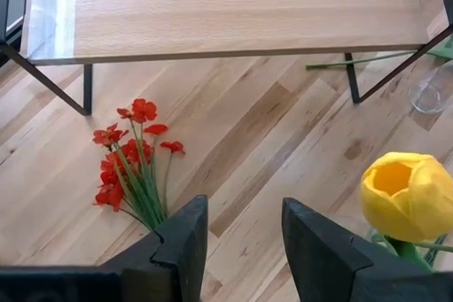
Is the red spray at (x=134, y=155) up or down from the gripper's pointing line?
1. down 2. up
1.

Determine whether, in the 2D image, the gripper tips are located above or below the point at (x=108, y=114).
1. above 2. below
2.

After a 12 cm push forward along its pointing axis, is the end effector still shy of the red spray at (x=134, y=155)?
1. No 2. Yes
2.

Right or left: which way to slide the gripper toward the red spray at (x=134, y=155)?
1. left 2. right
1.

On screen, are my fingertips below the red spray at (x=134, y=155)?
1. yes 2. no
1.

